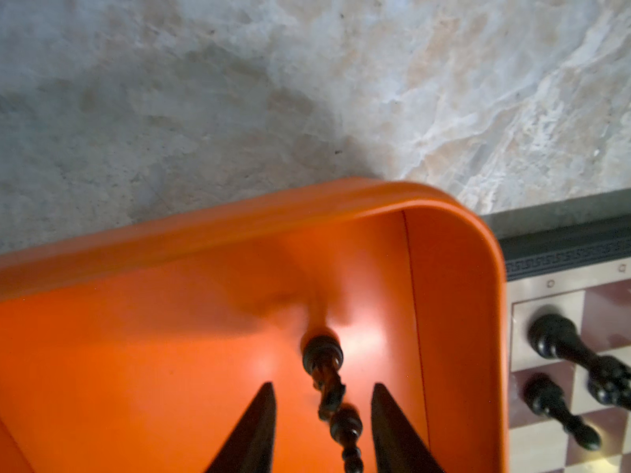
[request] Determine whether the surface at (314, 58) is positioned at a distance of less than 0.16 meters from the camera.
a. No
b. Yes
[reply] b
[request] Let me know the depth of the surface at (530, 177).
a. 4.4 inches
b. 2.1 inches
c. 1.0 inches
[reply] a
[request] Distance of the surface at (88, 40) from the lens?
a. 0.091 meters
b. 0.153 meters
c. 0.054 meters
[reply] a
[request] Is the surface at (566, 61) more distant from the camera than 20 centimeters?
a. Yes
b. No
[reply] b
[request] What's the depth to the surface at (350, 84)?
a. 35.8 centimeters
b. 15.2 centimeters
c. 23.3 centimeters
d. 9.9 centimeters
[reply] d
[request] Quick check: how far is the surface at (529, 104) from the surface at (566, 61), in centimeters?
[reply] 1.9 centimeters
